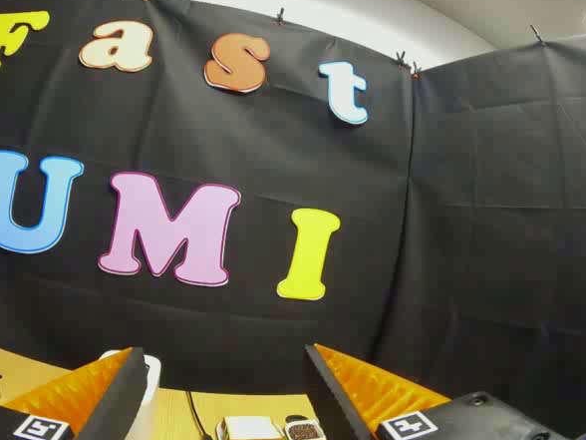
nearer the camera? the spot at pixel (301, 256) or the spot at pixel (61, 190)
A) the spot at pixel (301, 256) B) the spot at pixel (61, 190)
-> B
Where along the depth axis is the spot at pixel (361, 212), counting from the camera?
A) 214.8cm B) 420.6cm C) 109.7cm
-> C
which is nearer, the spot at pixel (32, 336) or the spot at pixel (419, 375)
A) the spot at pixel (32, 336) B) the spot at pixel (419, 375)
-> A
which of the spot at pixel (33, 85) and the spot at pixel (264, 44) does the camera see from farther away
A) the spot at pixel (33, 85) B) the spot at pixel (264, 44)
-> B
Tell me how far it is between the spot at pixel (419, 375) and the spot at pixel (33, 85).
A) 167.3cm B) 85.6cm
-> A
